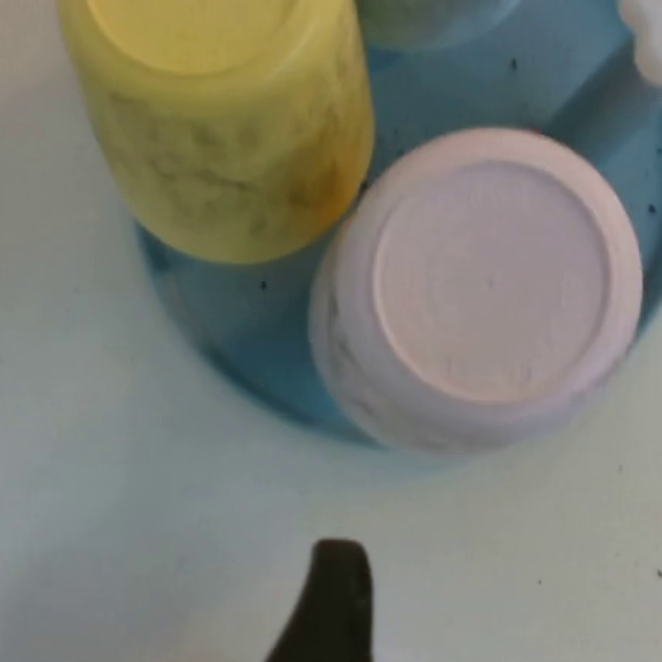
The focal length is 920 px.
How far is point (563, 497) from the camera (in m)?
0.324
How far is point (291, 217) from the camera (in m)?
0.237
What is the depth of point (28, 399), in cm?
33.6
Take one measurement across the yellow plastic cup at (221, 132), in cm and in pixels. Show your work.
Real size ~ 7.2 cm
Edges: (95, 132), (373, 132)
Size in the image = 373 - 95 = 278 px
